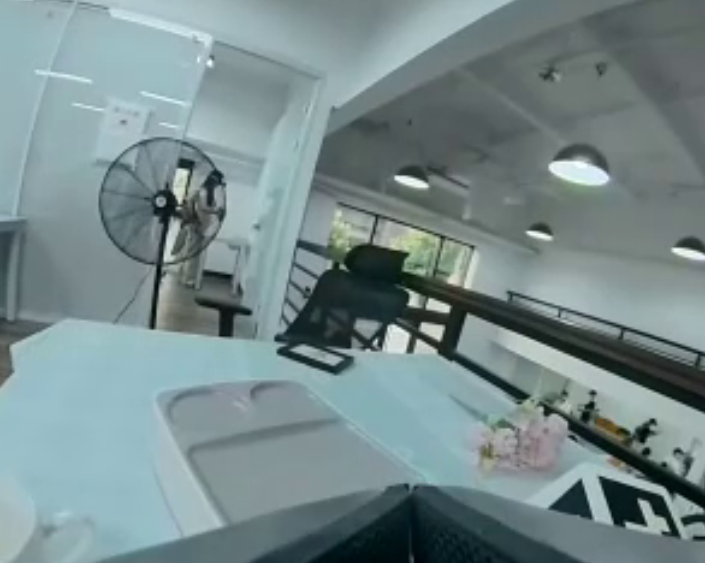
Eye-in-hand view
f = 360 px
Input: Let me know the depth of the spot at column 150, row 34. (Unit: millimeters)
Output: 2590 mm.
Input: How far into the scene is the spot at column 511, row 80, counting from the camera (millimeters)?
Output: Roughly 3969 mm.
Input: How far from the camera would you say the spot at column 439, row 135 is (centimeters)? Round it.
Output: The spot at column 439, row 135 sits about 596 cm away.
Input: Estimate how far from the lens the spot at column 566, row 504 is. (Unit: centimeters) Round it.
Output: Its depth is about 14 cm.
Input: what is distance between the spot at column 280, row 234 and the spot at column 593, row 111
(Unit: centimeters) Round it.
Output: Around 407 cm, point to point.
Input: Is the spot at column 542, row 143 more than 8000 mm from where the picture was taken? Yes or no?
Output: no
